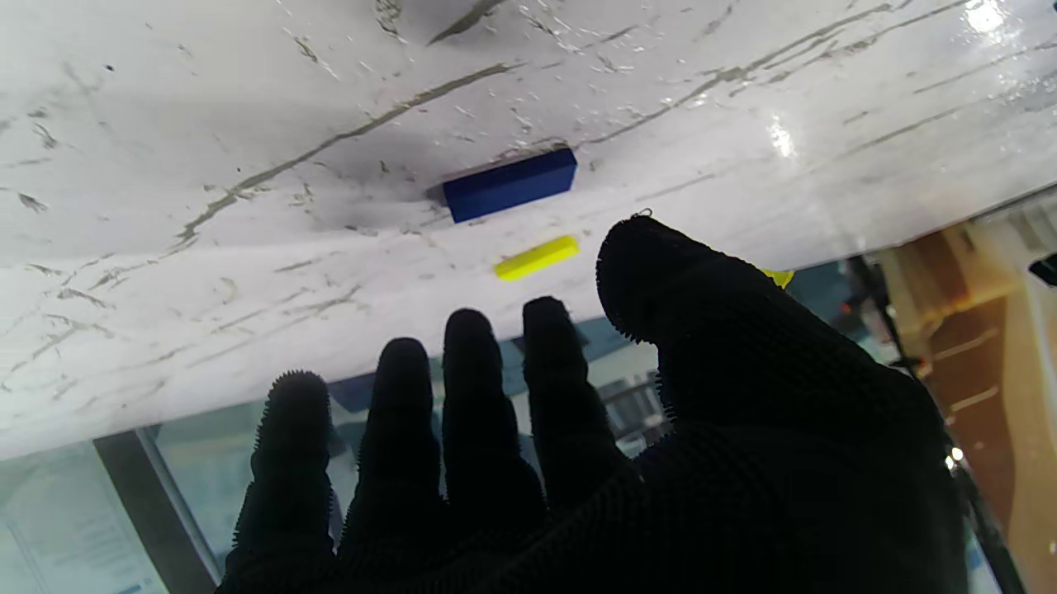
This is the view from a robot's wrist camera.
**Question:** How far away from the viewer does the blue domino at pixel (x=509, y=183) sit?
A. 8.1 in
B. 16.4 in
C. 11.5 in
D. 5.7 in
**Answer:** D

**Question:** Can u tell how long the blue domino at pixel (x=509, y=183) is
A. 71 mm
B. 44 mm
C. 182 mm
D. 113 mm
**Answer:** B

